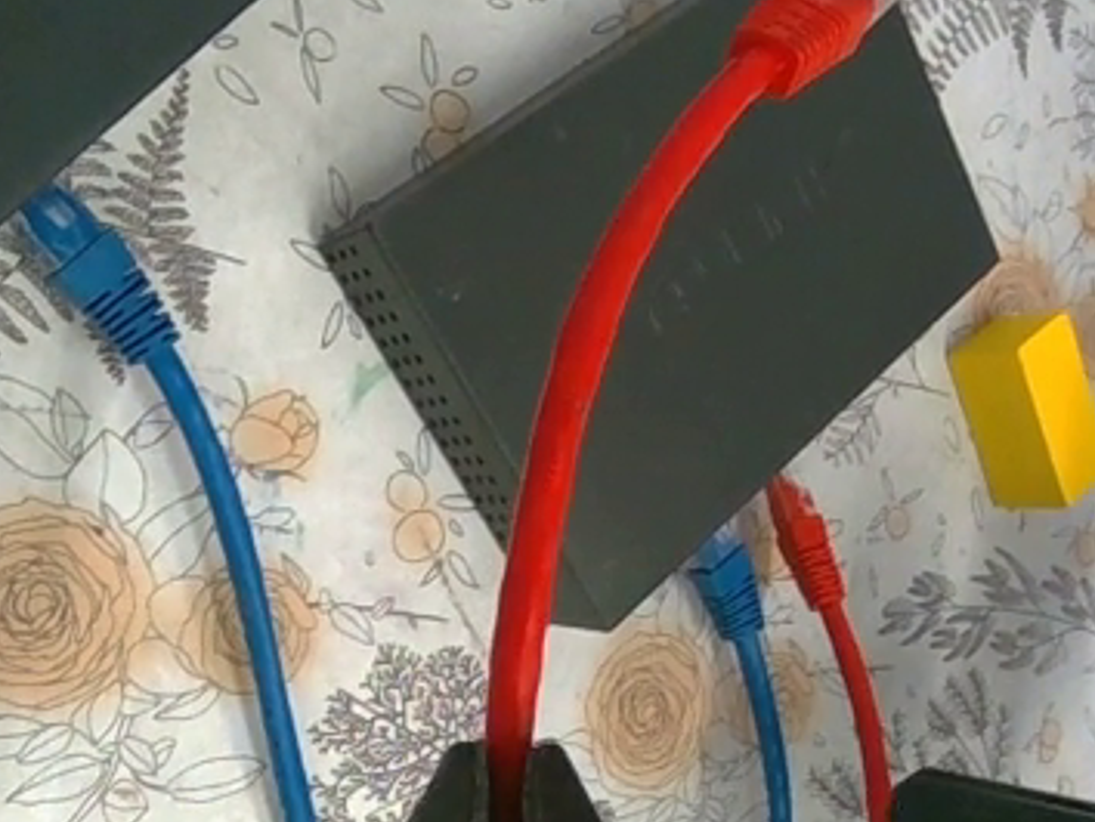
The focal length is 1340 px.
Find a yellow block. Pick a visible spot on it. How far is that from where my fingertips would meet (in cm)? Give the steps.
Where the fingertips would meet: at (513, 750), depth ≈ 14.9 cm
Yellow block: at (1022, 384), depth ≈ 36.2 cm
Ahead = object depth − fingertip depth = 36.2 − 14.9 = 21.3 cm
Right of the fingertips ≈ 13.6 cm
Down from the fingertips ≈ -7.3 cm
Straight-line distance = √(ahead² + right² + down²) = √(21.3² + 13.6² + (-7.3)²) = 26.3 cm
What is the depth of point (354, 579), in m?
0.279
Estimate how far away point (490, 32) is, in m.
0.290
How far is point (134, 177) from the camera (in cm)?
24.9
